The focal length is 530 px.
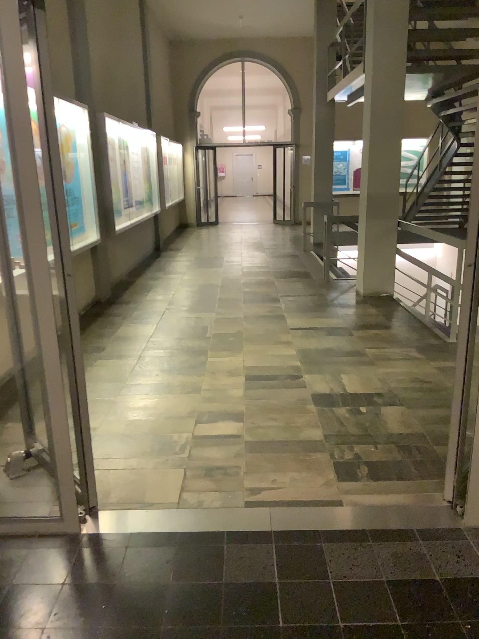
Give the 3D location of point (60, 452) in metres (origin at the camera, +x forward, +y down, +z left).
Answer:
(2.14, 0.56, 0.72)

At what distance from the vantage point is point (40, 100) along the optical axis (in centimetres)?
194

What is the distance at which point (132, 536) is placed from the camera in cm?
222

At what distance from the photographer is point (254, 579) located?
6.51ft

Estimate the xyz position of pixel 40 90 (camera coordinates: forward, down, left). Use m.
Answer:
(1.94, -0.81, 0.72)

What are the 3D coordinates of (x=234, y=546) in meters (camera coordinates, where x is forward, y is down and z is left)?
(2.15, 0.95, 0.02)

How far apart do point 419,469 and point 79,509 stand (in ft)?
5.36

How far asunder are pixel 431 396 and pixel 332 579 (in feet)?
6.05

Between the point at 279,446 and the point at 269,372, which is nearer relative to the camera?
the point at 279,446

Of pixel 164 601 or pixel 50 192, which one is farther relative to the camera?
pixel 50 192

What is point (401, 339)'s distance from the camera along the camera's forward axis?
15.5 feet

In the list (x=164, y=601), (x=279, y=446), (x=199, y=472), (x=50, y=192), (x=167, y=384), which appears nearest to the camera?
(x=164, y=601)

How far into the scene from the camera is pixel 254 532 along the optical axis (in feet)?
7.36

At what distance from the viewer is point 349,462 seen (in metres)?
2.76

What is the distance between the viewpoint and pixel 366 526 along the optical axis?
226 centimetres

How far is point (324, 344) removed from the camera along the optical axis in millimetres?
4629

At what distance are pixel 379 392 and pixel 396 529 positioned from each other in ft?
4.81

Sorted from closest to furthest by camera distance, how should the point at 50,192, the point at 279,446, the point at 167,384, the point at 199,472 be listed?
the point at 50,192 < the point at 199,472 < the point at 279,446 < the point at 167,384

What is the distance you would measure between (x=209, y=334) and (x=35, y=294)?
2.95 meters

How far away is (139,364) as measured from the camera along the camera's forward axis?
13.9 ft

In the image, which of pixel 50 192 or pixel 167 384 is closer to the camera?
pixel 50 192

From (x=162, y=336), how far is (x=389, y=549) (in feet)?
10.4

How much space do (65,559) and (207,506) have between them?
635 millimetres
